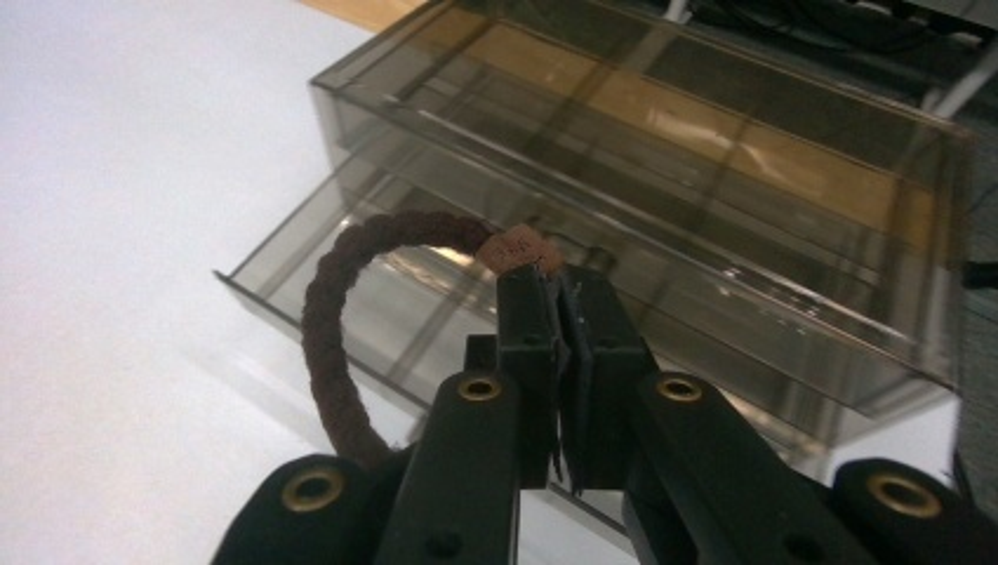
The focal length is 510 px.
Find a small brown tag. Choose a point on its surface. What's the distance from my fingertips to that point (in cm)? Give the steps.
Where the fingertips would meet: pixel (538, 312), depth ≈ 11.2 cm
Small brown tag: pixel (514, 248), depth ≈ 9.5 cm
Ahead = object depth - fingertip depth = 9.5 - 11.2 = -1.7 cm
Right of the fingertips ≈ -0.6 cm
Down from the fingertips ≈ -1.3 cm
Total distance = √(ahead² + right² + down²) = √((-1.7)² + (-0.6)² + (-1.3)²) = 2.2 cm
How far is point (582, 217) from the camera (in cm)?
17.4
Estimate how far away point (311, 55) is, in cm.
37.4
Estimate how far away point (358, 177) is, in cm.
22.7
